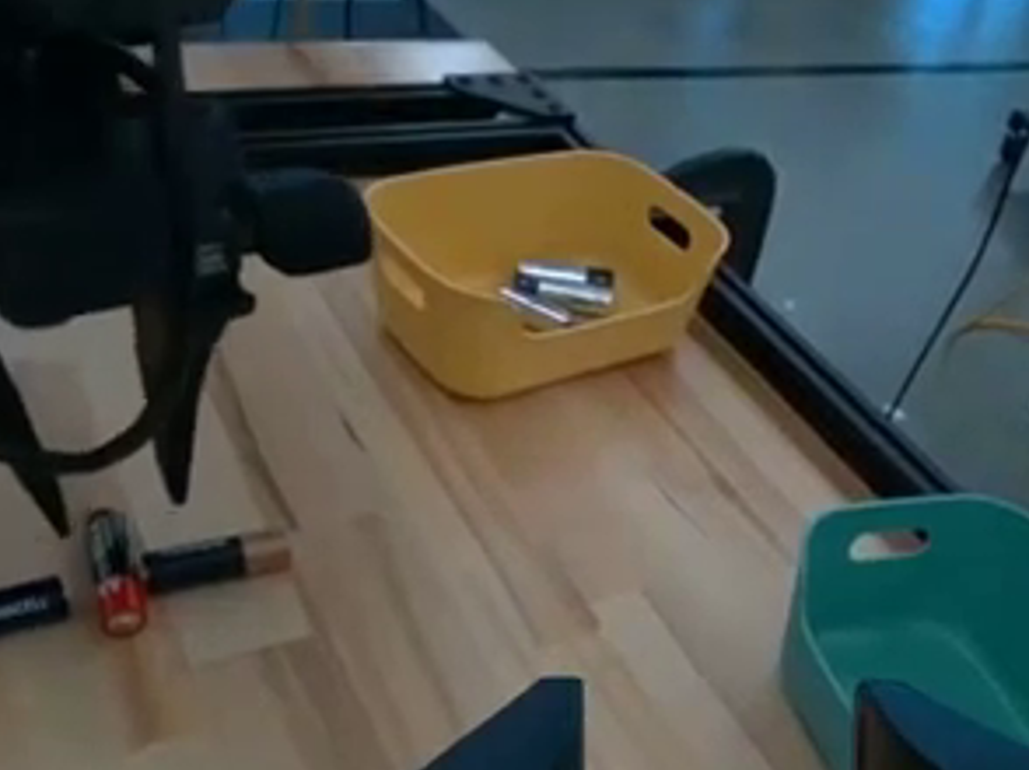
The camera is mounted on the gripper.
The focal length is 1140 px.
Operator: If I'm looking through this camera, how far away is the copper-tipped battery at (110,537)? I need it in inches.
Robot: 14.9
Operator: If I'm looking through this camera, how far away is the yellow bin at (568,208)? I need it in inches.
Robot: 22.4
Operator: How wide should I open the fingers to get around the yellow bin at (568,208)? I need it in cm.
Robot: 16.2
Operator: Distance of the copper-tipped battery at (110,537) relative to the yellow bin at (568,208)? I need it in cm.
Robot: 29.1
